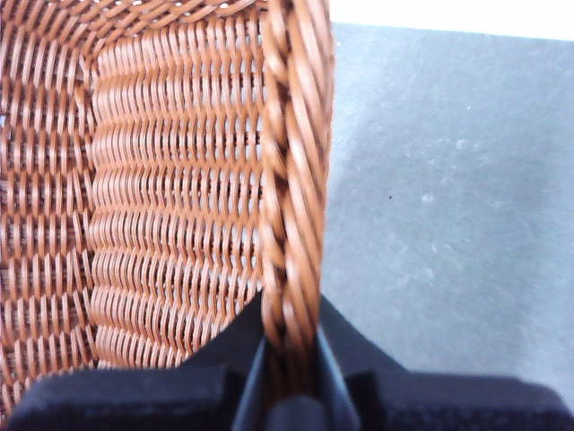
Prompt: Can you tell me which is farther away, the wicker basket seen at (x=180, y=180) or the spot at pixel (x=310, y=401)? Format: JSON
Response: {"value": "wicker basket seen at (x=180, y=180)"}

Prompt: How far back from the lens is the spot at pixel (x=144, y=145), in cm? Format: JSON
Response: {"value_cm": 21.0}

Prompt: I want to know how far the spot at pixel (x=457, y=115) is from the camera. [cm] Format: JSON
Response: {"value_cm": 50.0}

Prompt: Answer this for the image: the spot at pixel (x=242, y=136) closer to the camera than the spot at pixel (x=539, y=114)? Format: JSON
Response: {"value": true}

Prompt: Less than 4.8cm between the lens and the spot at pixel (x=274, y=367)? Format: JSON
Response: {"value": false}

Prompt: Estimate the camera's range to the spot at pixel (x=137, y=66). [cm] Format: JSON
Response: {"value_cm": 21.1}

